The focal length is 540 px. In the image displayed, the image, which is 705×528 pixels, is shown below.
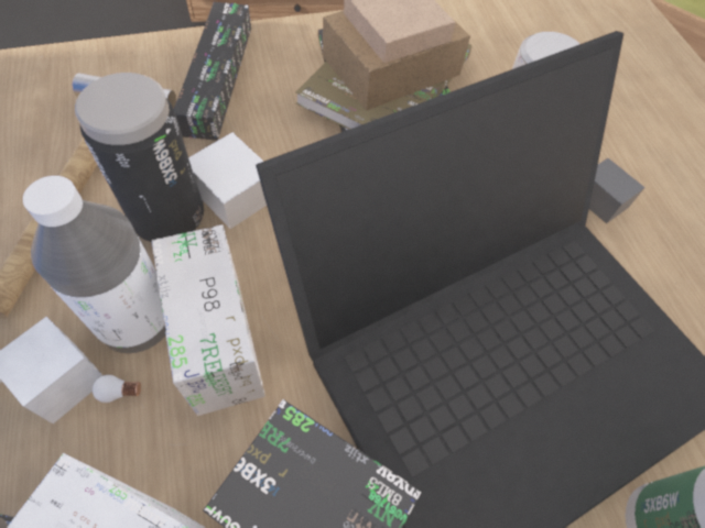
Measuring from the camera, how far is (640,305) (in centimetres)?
50.5

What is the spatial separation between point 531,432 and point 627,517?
9.2cm

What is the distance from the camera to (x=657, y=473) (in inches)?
17.26

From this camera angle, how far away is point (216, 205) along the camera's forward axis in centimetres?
52.6

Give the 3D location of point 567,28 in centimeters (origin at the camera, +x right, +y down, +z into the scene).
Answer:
(29.5, -32.3, 73.5)

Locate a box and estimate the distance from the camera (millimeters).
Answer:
(229,179), 518 millimeters

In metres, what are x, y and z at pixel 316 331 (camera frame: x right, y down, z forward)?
(-0.030, 0.056, 0.443)

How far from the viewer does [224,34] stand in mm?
641

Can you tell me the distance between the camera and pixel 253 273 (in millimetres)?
516

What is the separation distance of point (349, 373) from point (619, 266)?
11.30 inches

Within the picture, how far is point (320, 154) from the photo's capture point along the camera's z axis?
0.35 meters

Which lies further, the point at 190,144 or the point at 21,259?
the point at 190,144

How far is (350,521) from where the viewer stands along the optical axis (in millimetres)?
261

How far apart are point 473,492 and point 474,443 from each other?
0.120 ft

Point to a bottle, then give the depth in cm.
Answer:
(96, 265), 36.1 cm

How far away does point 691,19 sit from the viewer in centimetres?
129.2

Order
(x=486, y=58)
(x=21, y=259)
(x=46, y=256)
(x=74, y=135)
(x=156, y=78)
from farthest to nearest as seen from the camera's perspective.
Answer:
(x=486, y=58), (x=156, y=78), (x=74, y=135), (x=21, y=259), (x=46, y=256)

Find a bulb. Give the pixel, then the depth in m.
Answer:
(114, 388), 0.434 m

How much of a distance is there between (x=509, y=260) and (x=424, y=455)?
205mm

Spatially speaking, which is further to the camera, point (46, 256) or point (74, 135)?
point (74, 135)
